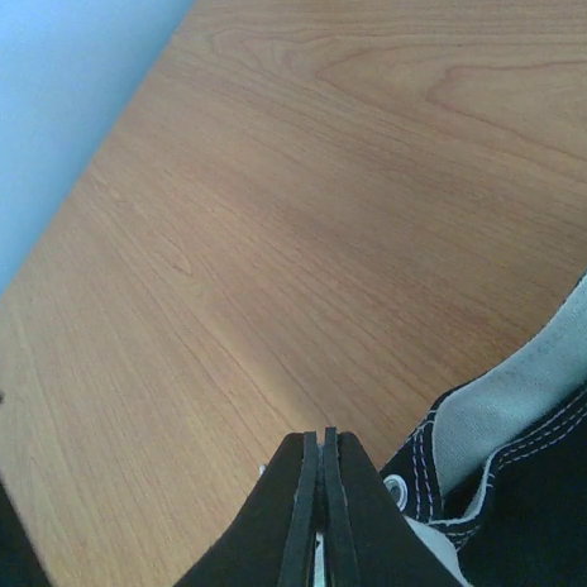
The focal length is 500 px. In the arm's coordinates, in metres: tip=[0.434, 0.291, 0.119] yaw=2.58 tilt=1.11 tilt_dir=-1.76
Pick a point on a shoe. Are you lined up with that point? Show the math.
Shoe: at (562, 469)
Where the gripper would land if it went straight down: (428, 489)
Gap right in the image ~ 0.027 m
Gap up in the image ~ 0.005 m
Image right, in the arm's axes = (cos(yaw), sin(yaw)) = (cos(2.58), sin(2.58)) = (-0.846, 0.533)
Image up, in the arm's axes = (-sin(yaw), cos(yaw)) = (-0.533, -0.846)
Move = gap right * image right + gap up * image up = 0.027 * (-0.846, 0.533) + 0.005 * (-0.533, -0.846) = (-0.026, 0.010) m
Goal = tip + move = (0.434, 0.291) + (-0.026, 0.010) = (0.408, 0.301) m
Distance to move = sqrt((-0.026)**2 + 0.010**2) = 0.028 m
Lined up (within 0.02 m)? 0.028 >= 0.02, so no
